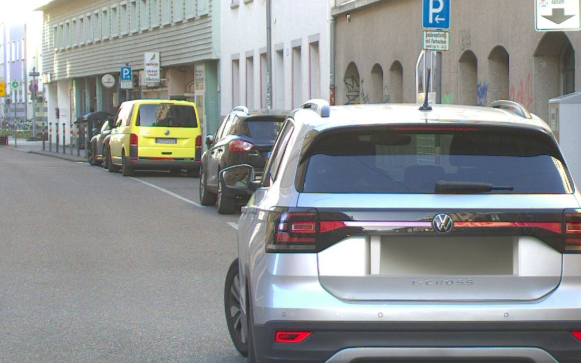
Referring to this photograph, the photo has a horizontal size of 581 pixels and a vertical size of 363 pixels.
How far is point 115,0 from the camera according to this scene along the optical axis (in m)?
71.1

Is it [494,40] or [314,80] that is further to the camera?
[314,80]

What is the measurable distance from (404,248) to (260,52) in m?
40.3

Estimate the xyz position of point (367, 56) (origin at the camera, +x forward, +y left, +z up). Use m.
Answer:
(34.87, -1.48, 2.41)

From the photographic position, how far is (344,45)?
37.1 meters

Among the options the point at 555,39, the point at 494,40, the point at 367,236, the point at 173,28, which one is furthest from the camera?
the point at 173,28

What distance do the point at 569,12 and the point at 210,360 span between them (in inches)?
357

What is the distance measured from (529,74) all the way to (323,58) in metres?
16.7

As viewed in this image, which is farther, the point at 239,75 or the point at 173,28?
the point at 173,28

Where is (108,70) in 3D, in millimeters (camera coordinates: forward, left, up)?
(72714, 7313, 4442)

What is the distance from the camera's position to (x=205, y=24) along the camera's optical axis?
54874 millimetres

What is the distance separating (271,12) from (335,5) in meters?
8.42

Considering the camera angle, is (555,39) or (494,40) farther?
(494,40)

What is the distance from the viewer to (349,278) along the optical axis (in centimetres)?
800

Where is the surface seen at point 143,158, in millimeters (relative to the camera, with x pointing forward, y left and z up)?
(43908, 3579, 553)

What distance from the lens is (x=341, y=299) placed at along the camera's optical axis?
26.2ft

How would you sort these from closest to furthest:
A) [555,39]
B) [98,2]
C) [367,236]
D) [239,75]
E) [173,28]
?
[367,236], [555,39], [239,75], [173,28], [98,2]

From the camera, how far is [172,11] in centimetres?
6046

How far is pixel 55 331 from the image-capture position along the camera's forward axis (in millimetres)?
12704

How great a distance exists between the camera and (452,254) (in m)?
8.02

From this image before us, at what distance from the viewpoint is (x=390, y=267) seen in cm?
800

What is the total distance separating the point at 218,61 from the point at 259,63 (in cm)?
748

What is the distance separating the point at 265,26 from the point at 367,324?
39.7 metres
